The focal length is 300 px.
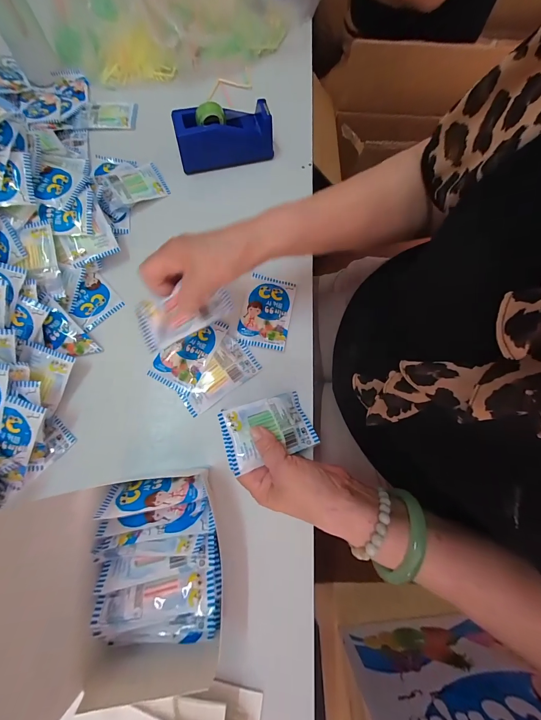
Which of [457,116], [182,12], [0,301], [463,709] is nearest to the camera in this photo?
[457,116]

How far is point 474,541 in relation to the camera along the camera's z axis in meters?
0.294

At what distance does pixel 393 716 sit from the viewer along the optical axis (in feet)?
1.264

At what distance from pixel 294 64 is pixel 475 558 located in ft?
2.514

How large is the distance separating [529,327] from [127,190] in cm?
49.2

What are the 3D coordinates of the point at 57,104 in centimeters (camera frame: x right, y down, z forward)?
(-37.3, -44.9, 45.7)

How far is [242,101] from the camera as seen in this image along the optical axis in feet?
1.744

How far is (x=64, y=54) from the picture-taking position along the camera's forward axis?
49.0 cm

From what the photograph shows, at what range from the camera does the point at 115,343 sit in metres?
0.384

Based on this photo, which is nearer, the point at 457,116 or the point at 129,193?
the point at 457,116

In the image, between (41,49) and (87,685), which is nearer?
(87,685)

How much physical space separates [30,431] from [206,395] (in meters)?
0.189

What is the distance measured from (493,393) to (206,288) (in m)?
0.238

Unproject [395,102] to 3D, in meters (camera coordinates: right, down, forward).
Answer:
(0.275, -0.580, 0.639)

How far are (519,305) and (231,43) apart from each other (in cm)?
67.7

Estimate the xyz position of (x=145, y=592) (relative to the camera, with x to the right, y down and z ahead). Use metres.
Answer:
(-0.109, 0.196, 0.275)

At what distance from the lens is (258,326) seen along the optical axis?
15.60 inches

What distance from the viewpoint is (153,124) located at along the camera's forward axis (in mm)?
502

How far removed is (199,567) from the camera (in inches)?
10.97

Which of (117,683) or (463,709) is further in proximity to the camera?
(463,709)

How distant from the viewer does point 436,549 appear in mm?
292

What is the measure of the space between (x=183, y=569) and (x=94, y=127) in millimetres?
650

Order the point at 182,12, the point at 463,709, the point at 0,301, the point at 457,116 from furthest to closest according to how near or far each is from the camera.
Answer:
1. the point at 182,12
2. the point at 463,709
3. the point at 0,301
4. the point at 457,116
